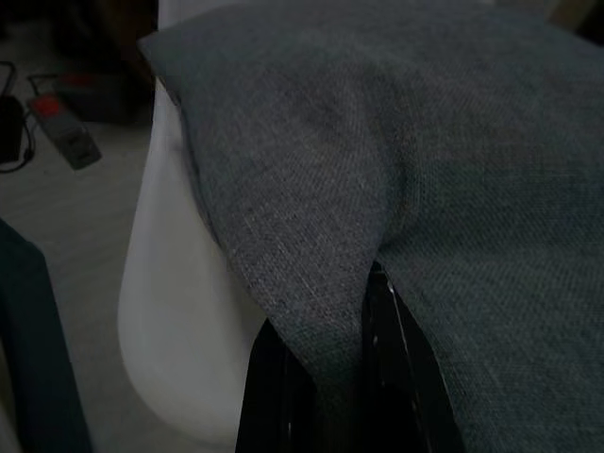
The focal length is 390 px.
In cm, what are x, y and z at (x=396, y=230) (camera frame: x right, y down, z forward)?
(2.5, 0.1, 10.7)

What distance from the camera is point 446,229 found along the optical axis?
10.9cm

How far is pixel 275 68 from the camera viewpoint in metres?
0.13

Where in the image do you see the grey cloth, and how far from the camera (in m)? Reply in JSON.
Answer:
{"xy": [377, 170], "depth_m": 0.102}

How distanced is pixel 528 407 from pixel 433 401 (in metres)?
0.04

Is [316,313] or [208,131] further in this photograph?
[208,131]

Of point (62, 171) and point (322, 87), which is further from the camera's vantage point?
point (62, 171)

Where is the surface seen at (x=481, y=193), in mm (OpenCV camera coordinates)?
(49, -9, 110)

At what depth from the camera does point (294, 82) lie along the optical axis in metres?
0.12

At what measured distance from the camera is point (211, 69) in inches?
6.12

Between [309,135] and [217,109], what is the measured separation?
0.132ft

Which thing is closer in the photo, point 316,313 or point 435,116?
point 316,313

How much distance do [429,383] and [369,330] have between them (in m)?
0.01

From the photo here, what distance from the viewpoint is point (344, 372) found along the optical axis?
0.07 m

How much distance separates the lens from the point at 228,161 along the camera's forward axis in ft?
0.36

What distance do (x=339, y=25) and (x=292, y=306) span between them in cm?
13.0

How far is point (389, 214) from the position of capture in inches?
4.10

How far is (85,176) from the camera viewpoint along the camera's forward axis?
3.295 feet
